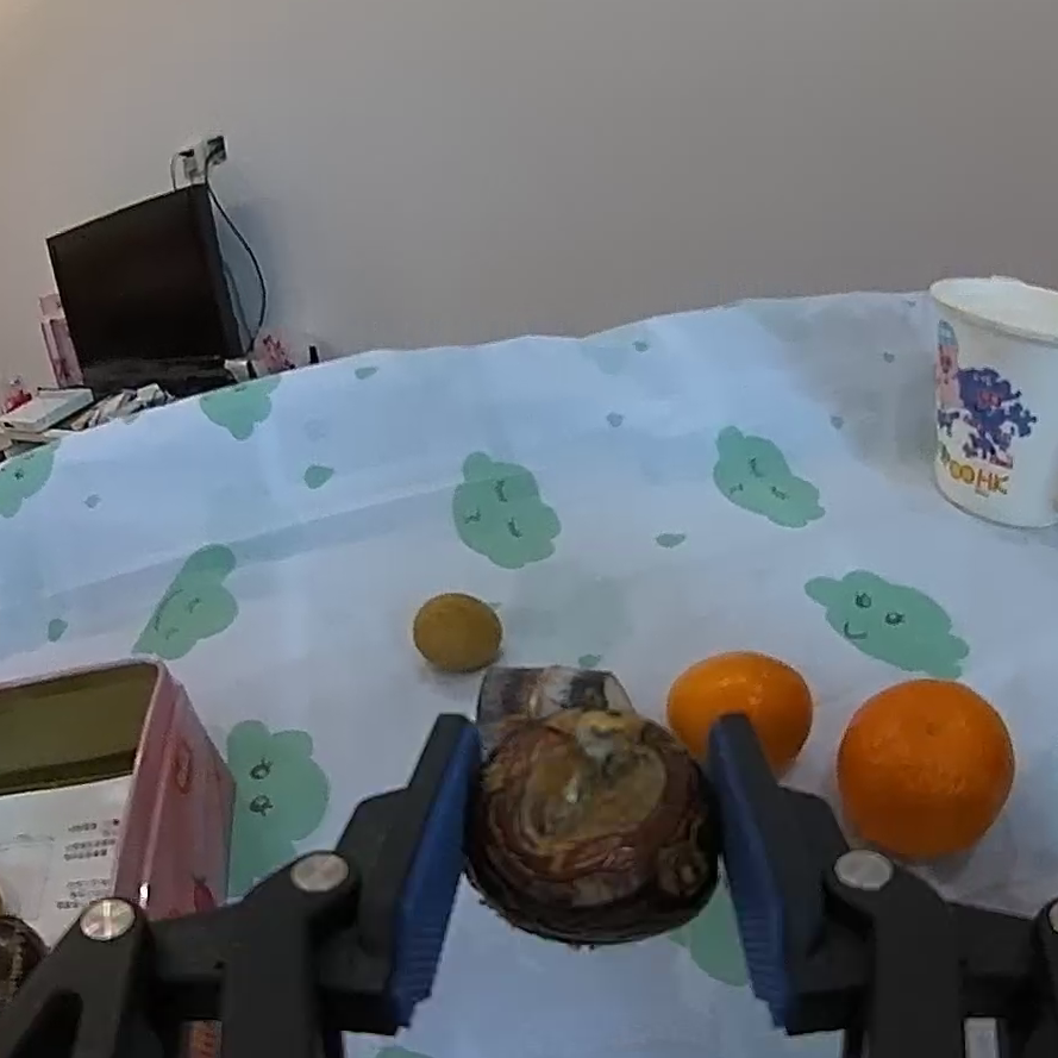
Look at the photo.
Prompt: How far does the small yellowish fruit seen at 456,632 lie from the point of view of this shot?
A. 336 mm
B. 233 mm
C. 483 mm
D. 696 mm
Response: B. 233 mm

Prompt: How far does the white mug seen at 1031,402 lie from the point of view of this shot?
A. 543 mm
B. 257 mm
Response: B. 257 mm

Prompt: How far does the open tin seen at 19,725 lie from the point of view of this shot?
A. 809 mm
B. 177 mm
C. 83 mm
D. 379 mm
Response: B. 177 mm

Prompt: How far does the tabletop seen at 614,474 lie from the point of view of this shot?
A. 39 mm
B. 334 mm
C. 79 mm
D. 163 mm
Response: B. 334 mm

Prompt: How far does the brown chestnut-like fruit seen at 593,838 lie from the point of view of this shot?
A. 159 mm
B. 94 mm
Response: B. 94 mm

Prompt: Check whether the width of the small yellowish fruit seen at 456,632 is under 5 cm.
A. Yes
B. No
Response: A. Yes

